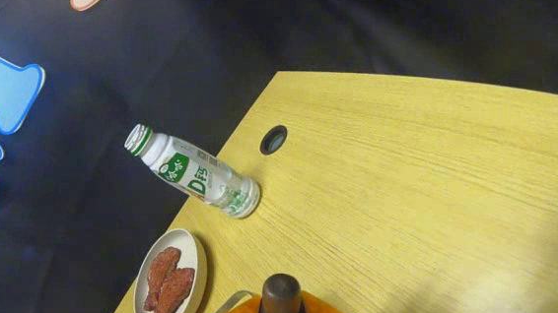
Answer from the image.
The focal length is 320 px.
lens-to-spot at pixel 478,93 distance: 26.1 cm
depth at the bottle at pixel 193,170: 35.8 cm
point-to-point distance the spot at pixel 478,93–the bottle at pixel 193,170: 31.5 cm
the spot at pixel 526,284 camera range: 14.3 cm
